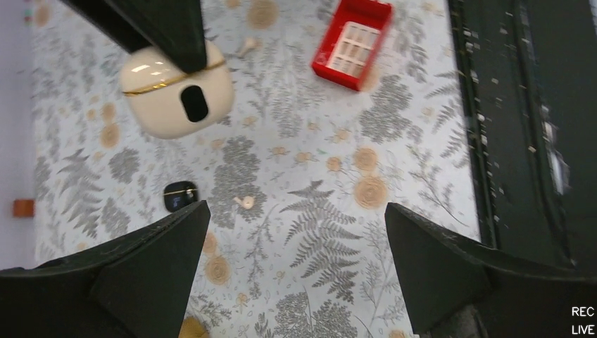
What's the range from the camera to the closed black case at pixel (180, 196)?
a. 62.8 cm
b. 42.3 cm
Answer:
b.
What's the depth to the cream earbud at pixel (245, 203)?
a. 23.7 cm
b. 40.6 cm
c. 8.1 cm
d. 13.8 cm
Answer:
b.
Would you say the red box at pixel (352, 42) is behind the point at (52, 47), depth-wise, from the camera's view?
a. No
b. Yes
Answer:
a.
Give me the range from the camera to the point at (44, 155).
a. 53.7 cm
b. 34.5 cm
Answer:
a.
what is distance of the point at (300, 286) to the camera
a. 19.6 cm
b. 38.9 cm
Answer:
b.
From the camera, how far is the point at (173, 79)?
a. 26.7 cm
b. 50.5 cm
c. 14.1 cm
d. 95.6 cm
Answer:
c.
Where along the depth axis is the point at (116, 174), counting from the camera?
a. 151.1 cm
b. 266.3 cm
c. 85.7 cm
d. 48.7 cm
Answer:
d.
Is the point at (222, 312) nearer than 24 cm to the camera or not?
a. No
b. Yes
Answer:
a.
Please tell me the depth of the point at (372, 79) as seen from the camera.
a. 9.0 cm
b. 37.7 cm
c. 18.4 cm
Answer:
b.
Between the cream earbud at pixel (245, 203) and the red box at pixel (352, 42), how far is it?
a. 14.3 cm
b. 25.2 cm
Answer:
b.
